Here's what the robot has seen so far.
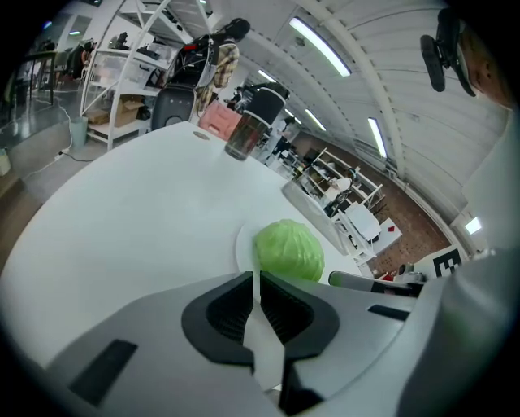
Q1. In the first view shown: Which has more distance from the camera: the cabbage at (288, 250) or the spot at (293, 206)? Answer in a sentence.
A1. That's the spot at (293, 206).

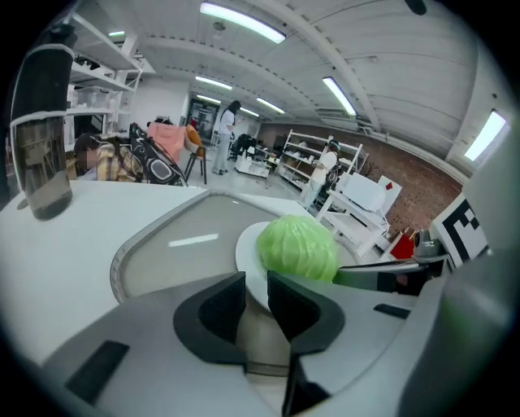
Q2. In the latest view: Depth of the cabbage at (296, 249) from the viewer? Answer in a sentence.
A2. I'd say 11.0 centimeters.

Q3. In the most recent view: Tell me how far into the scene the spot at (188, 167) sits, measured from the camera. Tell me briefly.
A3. Somewhere near 214.2 centimeters.

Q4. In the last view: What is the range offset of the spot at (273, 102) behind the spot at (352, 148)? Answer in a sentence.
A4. I'd say 155.1 centimeters.

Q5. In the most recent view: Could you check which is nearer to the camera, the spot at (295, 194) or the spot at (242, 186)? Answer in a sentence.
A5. The closer one is the spot at (242, 186).

